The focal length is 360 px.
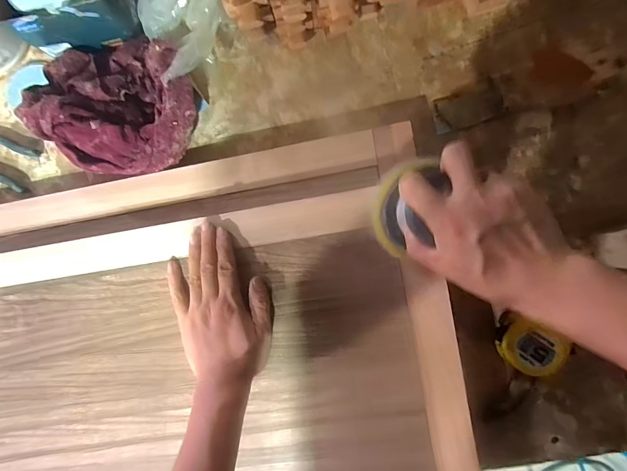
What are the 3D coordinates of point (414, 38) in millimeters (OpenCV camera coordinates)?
(126, -252, 476)

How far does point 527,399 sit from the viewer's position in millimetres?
488

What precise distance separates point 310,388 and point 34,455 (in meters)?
0.386

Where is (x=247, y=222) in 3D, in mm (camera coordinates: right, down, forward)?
(-82, -16, 429)

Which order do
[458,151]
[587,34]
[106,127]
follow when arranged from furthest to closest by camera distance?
[587,34]
[106,127]
[458,151]

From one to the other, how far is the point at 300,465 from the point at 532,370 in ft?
0.956

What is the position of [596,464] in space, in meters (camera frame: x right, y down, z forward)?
(0.839, 0.688, 1.179)

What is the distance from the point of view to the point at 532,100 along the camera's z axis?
1.519ft

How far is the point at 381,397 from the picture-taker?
0.429 meters

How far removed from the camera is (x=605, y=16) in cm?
47.4

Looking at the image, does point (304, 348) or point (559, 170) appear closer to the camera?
point (304, 348)

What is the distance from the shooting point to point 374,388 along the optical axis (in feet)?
1.407

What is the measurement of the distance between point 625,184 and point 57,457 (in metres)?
0.790

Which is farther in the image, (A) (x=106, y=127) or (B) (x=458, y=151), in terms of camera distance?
(A) (x=106, y=127)

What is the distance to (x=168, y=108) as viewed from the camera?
1.369ft

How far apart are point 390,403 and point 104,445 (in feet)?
1.197

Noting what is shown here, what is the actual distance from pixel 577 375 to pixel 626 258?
15.3 centimetres

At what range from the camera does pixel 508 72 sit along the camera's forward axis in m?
0.469

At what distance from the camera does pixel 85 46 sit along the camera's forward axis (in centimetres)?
46.0

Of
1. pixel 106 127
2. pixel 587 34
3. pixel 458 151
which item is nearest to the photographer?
pixel 458 151

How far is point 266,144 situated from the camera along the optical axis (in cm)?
48.4

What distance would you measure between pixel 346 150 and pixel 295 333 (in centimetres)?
23.4
